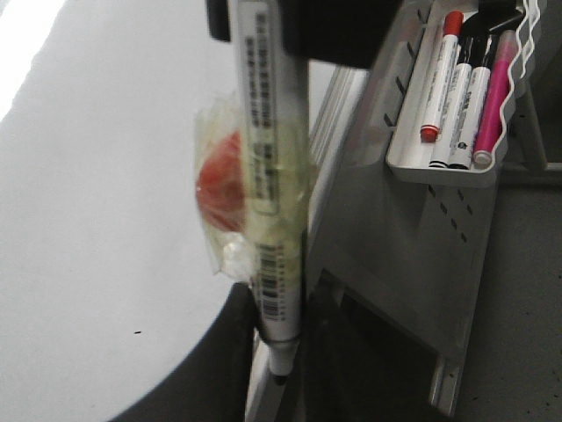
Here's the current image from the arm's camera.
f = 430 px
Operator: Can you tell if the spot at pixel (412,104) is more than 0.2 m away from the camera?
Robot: Yes
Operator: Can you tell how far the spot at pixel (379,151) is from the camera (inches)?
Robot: 14.3 in
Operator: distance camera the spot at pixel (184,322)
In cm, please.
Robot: 19.4 cm
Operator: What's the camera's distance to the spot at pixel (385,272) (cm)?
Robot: 38.3 cm
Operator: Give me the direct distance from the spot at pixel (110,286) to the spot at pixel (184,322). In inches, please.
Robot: 1.4 in
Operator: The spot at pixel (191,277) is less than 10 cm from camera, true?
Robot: No
